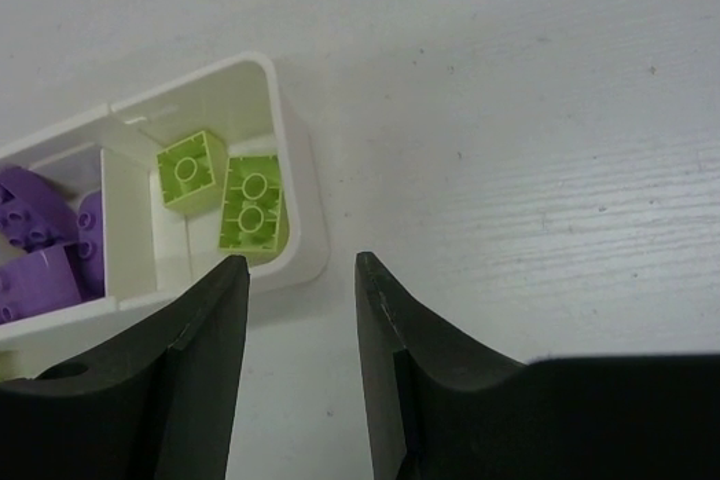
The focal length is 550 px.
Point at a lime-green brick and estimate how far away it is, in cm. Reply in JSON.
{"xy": [194, 162], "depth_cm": 27.1}
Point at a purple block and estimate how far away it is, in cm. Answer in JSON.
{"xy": [17, 204], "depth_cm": 27.9}
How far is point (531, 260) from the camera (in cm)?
22.6
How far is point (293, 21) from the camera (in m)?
0.303
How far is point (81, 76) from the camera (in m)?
0.357
